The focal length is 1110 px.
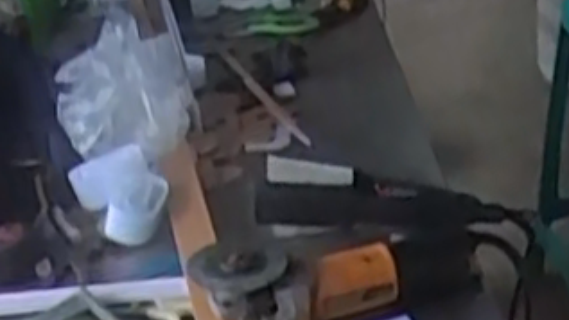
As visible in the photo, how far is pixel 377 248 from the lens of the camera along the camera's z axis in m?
1.056

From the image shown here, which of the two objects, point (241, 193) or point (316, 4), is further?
point (316, 4)

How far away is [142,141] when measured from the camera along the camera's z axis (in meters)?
1.349

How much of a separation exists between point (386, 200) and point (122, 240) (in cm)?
29.1

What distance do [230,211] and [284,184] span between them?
110 mm

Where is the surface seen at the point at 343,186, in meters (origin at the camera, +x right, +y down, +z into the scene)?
(0.064, 0.028, 1.208)

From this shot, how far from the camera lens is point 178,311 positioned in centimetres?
110.4

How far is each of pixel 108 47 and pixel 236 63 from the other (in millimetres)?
322

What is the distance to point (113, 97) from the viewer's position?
135.1 centimetres

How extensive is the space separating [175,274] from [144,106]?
0.276 m

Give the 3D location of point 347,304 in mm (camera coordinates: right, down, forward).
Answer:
(58, 134, 1029)

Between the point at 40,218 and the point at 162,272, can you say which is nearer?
the point at 162,272

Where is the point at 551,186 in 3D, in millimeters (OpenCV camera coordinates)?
(527, 51, 2153)

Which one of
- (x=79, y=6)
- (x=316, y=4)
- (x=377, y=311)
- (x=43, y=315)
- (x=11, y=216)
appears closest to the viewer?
(x=377, y=311)

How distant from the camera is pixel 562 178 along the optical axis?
214.7 cm

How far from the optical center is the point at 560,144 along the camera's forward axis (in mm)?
2133

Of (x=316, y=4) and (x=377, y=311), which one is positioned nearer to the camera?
(x=377, y=311)

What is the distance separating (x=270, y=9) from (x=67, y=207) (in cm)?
59.8

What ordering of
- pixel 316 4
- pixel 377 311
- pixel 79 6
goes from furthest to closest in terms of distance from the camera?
pixel 79 6 → pixel 316 4 → pixel 377 311

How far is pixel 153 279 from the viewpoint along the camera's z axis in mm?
1157

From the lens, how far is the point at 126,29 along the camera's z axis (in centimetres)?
144.3

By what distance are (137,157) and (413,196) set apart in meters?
0.348

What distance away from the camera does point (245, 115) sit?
1524mm
